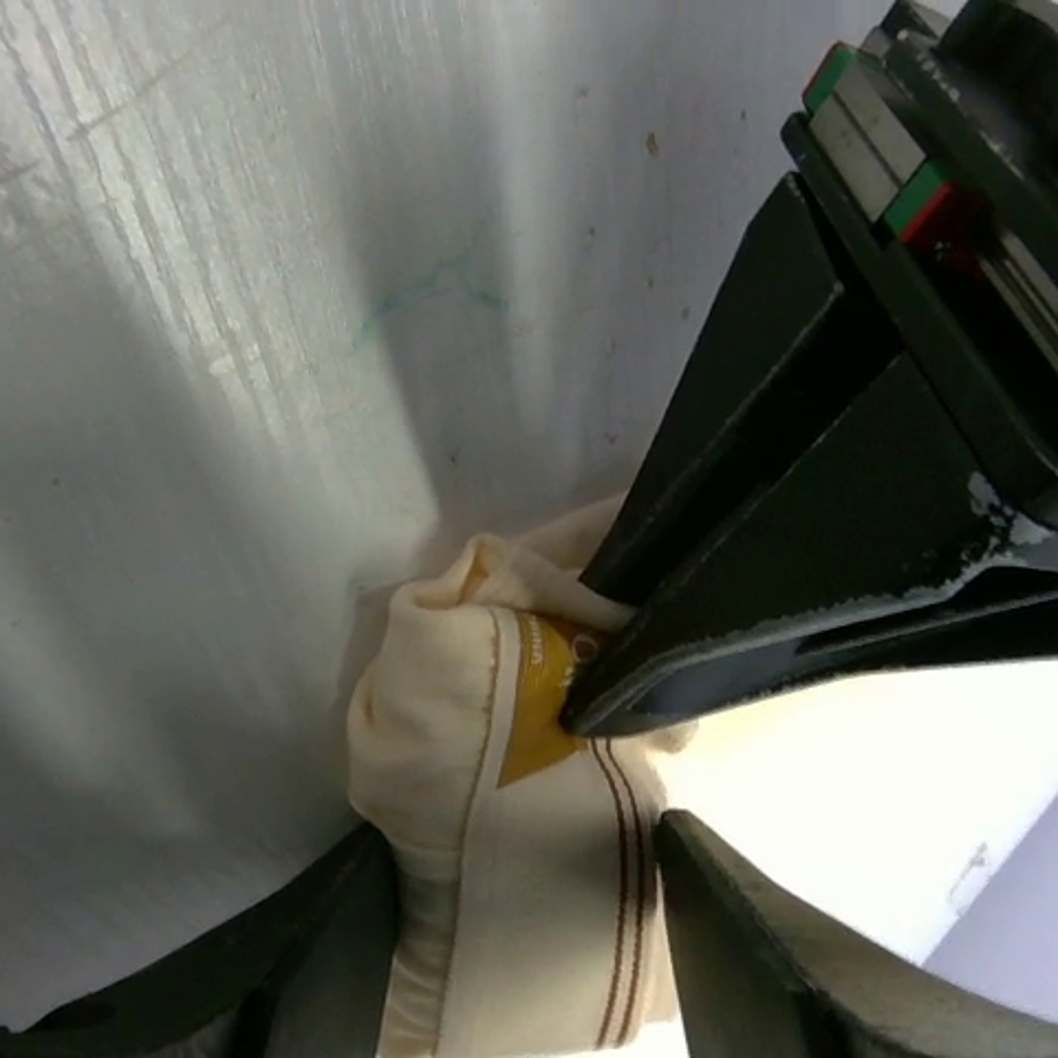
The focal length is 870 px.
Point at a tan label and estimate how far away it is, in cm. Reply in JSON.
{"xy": [556, 644], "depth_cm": 13.2}
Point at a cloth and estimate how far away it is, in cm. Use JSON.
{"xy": [516, 821], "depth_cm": 13.1}
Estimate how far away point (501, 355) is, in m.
0.124
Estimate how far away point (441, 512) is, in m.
0.134
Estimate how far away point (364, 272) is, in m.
0.102
